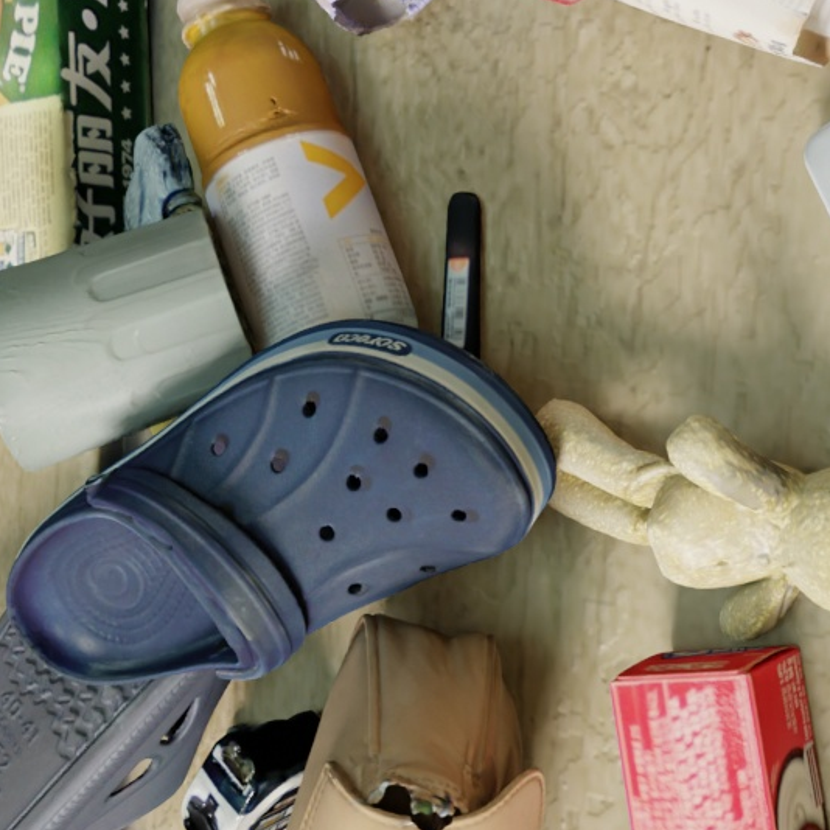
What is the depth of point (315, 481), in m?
0.501
